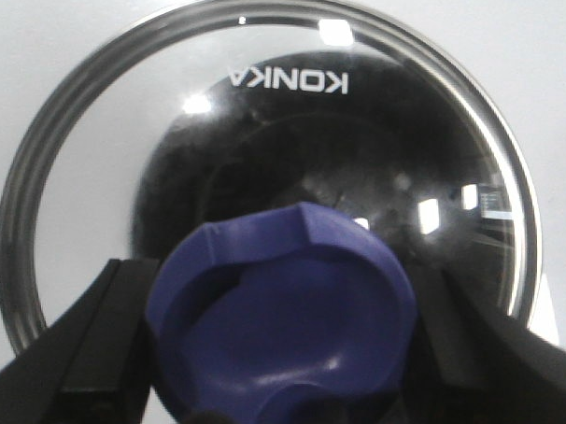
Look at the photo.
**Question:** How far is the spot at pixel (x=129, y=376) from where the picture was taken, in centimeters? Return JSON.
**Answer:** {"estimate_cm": 7.9}

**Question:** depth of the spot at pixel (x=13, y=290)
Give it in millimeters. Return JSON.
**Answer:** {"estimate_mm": 181}

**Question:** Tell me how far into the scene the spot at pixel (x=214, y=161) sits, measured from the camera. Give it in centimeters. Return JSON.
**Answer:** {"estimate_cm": 18.6}

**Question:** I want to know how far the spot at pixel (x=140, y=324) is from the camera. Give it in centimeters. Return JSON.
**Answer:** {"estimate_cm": 8.8}

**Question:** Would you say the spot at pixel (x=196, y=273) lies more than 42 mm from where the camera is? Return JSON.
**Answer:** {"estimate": true}

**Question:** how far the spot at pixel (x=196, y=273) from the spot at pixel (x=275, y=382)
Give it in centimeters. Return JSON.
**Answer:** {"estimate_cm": 2.7}

